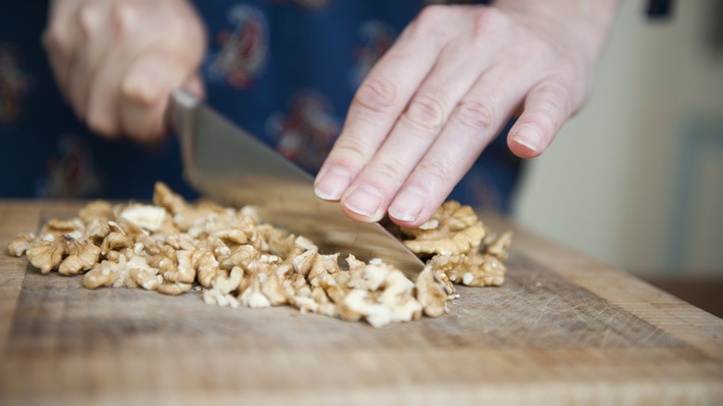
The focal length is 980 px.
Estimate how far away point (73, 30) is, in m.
0.525
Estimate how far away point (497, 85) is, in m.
0.424
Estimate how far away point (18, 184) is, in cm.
59.5
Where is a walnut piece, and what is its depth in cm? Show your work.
Pixel: (447, 232)
Opposite edges: (404, 242), (481, 223)
Span in the image = √((481 - 404)² + (242 - 223)²) = 79 px
Real span ≈ 3.4 cm
Depth = focal length · real span / span in the image = 980 · 3.4 / 79 = 42.2 cm
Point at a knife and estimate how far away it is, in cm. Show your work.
Pixel: (272, 186)
Opposite edges: (166, 118), (414, 275)
Span in the image = √((414 - 166)² + (275 - 118)²) = 294 px
Real span ≈ 13.7 cm
Depth = focal length · real span / span in the image = 980 · 13.7 / 294 = 45.7 cm
